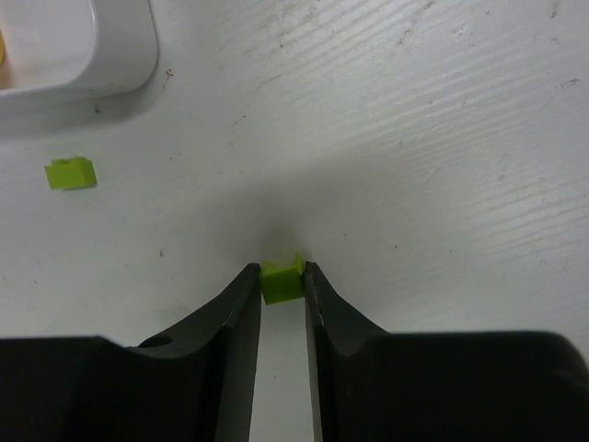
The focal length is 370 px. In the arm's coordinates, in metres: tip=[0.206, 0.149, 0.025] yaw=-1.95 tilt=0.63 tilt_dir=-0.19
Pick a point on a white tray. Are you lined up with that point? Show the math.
White tray: at (72, 50)
Where the gripper would land, going straight down: (283, 270)
Error right in the picture ≈ -0.078 m
Error up in the picture ≈ 0.086 m
Picture right, in the arm's axes = (cos(yaw), sin(yaw)) = (cos(-1.95), sin(-1.95)) = (-0.370, -0.929)
Picture up, in the arm's axes = (-sin(yaw), cos(yaw)) = (0.929, -0.370)
Move = error right · picture right + error up · picture up = -0.078 · (-0.370, -0.929) + 0.086 · (0.929, -0.370) = (0.109, 0.041) m
New position = tip + move = (0.206, 0.149) + (0.109, 0.041) = (0.315, 0.190) m
Distance to move = √(0.109² + 0.041²) = 0.116 m
Lined up (within 0.02 m)? 0.116 ≥ 0.02, so no
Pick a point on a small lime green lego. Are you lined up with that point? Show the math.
Small lime green lego: at (72, 172)
Where the gripper would land, going straight down: (283, 270)
Error right in the picture ≈ -0.083 m
Error up in the picture ≈ 0.041 m
Picture right, in the arm's axes = (cos(yaw), sin(yaw)) = (cos(-1.95), sin(-1.95)) = (-0.370, -0.929)
Picture up, in the arm's axes = (-sin(yaw), cos(yaw)) = (0.929, -0.370)
Move = error right · picture right + error up · picture up = -0.083 · (-0.370, -0.929) + 0.041 · (0.929, -0.370) = (0.069, 0.062) m
New position = tip + move = (0.206, 0.149) + (0.069, 0.062) = (0.275, 0.211) m
Distance to move = √(0.069² + 0.062²) = 0.093 m
Lined up (within 0.02 m)? 0.093 ≥ 0.02, so no
